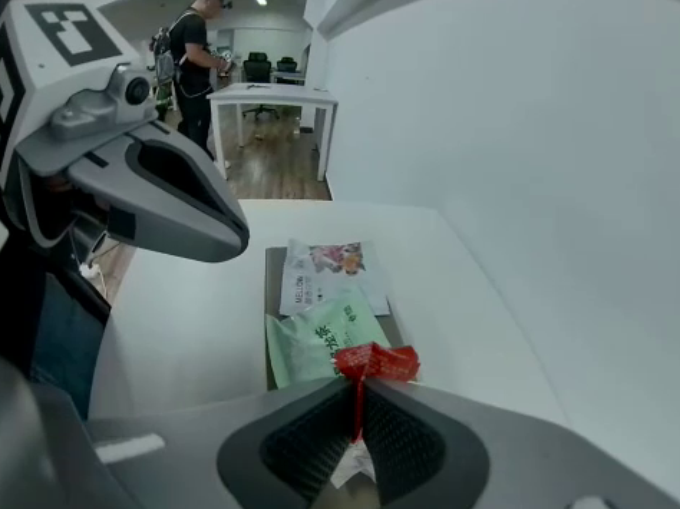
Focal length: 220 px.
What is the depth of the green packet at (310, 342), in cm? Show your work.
True span ~ 8.7 cm
Endpoints: (270, 356), (376, 320)
Span in pixels = sqrt((376 - 270)**2 + (356 - 320)**2) = 112 px
Depth = focal length * true span / span in pixels = 220 * 8.7 / 112 = 17.1 cm
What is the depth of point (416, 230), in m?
0.432
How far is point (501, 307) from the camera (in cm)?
34.3
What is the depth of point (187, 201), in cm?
9.7
